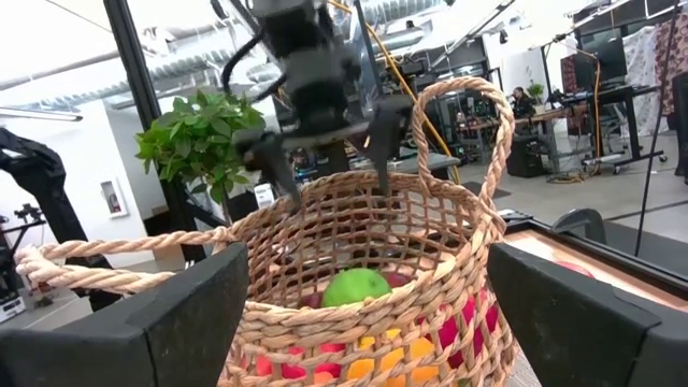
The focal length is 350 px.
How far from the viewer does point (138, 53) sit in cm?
71.4

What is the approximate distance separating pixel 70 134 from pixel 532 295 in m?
6.211

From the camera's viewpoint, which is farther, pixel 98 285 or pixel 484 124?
pixel 484 124

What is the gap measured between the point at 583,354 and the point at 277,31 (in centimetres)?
34.1

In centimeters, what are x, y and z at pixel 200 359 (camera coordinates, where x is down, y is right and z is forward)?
(3.6, -3.1, 7.5)

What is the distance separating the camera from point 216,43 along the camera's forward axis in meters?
4.662

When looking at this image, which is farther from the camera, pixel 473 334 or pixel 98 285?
pixel 473 334

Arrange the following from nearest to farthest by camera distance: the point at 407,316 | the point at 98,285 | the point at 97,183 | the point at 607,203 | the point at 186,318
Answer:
the point at 186,318
the point at 98,285
the point at 407,316
the point at 607,203
the point at 97,183

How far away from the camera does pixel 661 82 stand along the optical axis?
11.960ft

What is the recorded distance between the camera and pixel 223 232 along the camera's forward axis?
325mm

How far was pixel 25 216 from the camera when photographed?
14.479 feet

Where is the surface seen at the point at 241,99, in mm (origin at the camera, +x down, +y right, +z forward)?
(-177, -184, 629)

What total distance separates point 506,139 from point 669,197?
3613 mm

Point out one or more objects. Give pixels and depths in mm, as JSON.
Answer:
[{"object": "green apple", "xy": [355, 287], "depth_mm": 382}]

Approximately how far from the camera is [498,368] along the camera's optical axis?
254 mm

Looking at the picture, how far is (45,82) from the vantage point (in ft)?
15.159

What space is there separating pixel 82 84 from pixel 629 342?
6175 mm

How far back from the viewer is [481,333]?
242 millimetres
